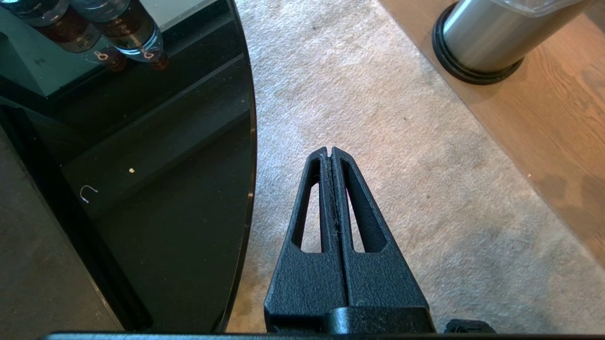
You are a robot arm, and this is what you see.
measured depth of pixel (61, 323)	0.232 m
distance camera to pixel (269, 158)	0.716 m
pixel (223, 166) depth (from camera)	0.257 m
